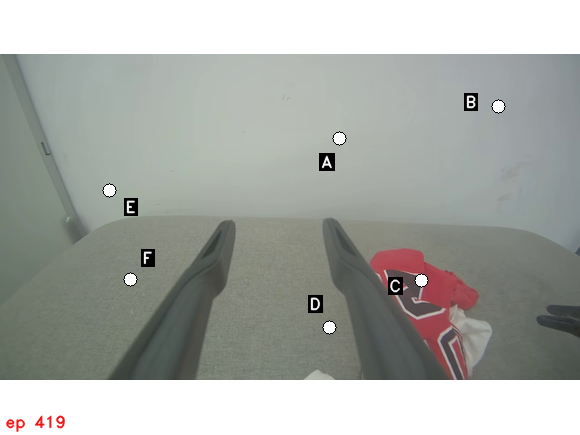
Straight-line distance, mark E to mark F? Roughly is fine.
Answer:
I'd say 19 in.
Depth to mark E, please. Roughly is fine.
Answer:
Somewhere near 26 in.
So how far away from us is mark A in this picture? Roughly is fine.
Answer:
About 24 in.
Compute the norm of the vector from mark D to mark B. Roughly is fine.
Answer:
Somewhere around 30 in.
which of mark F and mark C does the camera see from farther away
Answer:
Mark F, by depth.
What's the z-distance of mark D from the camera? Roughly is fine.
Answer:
The camera is 10 in from mark D.
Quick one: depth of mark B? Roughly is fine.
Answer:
Estimated at 23 in.
